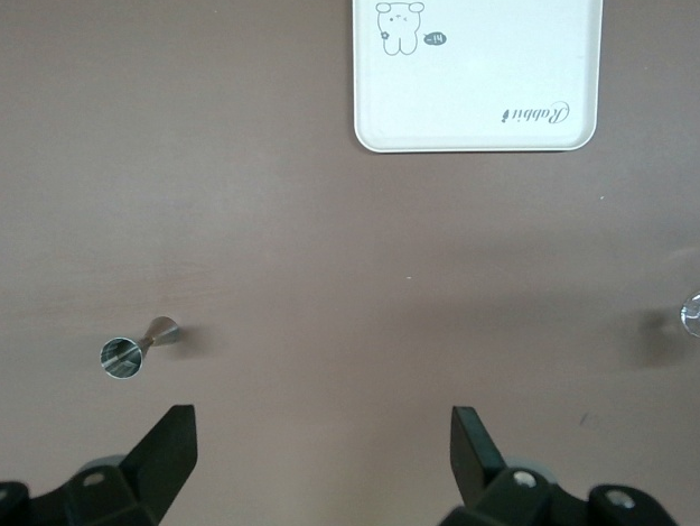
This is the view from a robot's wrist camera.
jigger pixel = 136,350
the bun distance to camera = no bun in view
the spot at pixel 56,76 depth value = 55.3 cm
